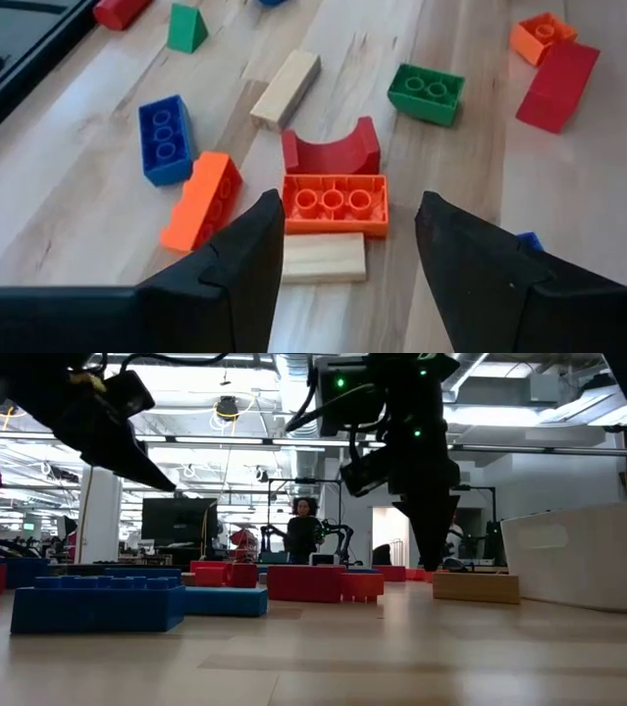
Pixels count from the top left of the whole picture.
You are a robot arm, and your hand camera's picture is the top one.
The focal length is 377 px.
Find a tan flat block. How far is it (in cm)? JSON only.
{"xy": [322, 257], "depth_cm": 21.0}
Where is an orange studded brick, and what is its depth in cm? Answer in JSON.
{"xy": [334, 202], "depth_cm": 22.9}
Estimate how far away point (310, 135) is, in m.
0.28
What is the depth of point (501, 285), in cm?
6.4
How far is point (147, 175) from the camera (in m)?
0.25
